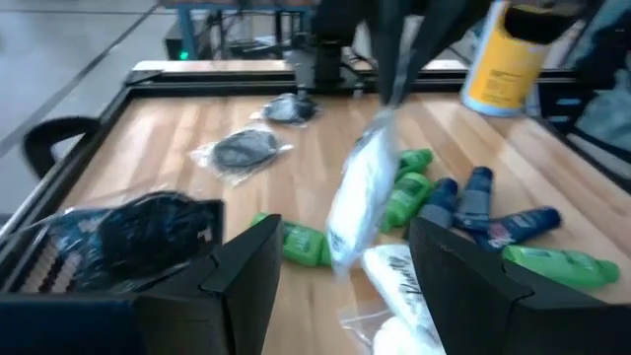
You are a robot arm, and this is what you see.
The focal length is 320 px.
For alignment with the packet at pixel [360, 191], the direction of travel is right.
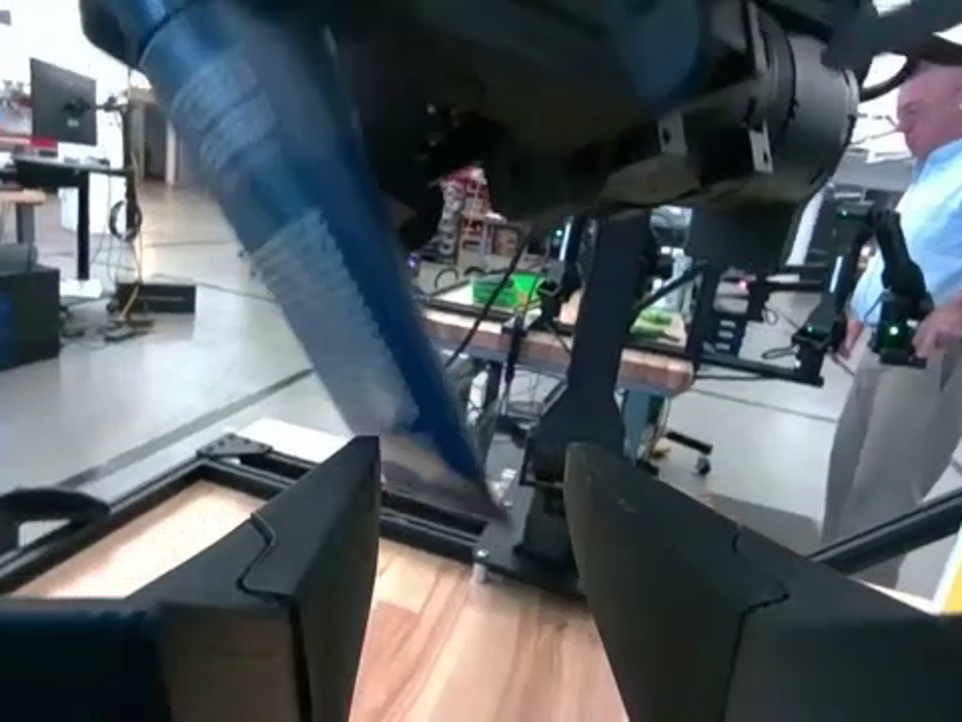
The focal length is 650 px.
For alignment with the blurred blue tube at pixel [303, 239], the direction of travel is left.
